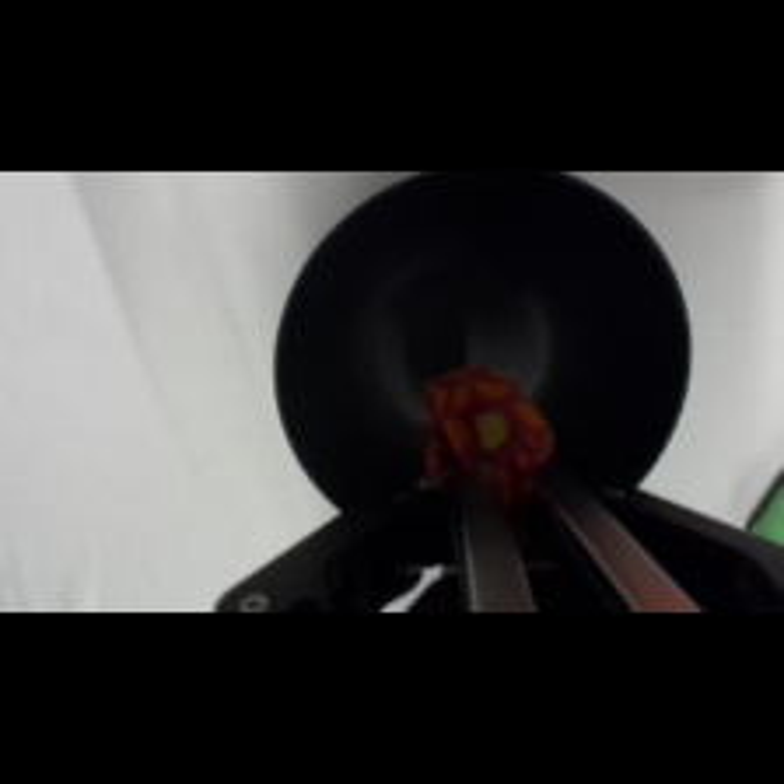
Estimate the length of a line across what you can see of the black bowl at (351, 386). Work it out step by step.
Real size ≈ 16.8 cm
Opposite edges: (277, 350), (686, 320)
Apparent size = √((686 - 277)² + (350 - 320)²) = 410 px
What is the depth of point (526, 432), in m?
0.123
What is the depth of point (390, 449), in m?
0.237
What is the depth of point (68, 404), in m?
0.257
